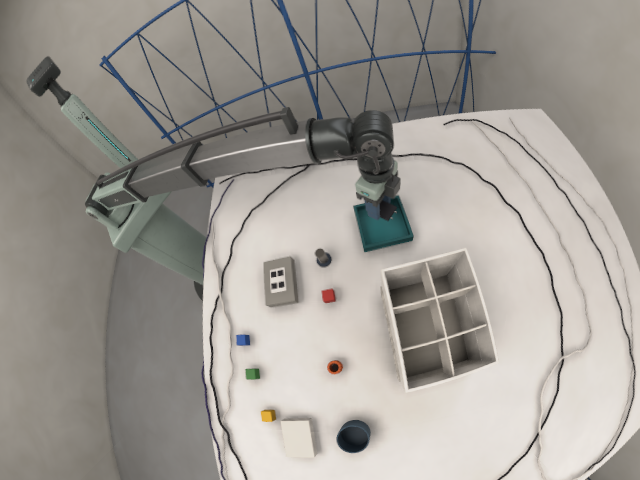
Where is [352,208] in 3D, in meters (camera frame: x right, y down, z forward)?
(0.091, -0.089, 0.679)

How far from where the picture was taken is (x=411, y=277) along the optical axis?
484 millimetres

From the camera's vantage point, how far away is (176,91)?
1411mm

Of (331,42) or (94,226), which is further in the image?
(94,226)

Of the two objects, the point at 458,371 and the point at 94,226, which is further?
the point at 94,226

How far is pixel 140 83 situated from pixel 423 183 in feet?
6.737

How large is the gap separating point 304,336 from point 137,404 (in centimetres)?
195.9

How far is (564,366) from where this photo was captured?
33.1 cm

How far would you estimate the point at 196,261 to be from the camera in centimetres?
118.0

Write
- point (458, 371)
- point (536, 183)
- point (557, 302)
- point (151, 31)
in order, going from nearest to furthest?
1. point (458, 371)
2. point (557, 302)
3. point (536, 183)
4. point (151, 31)

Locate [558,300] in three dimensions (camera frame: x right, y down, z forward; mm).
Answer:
(627, 159, 408)

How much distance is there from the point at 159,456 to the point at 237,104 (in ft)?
9.403

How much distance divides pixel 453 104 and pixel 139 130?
112.43 inches

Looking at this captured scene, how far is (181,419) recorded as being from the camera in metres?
1.169

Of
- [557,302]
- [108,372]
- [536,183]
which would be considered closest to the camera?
[557,302]

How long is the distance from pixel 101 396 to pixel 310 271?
8.385ft

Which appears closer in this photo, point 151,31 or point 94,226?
point 151,31

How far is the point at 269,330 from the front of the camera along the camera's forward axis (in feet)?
1.915

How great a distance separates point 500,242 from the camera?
20.64 inches

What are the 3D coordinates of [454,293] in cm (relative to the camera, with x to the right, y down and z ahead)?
(23.5, 9.3, 37.5)

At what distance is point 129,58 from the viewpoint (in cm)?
102.1

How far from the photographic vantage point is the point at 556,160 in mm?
562

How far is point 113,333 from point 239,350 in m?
2.137
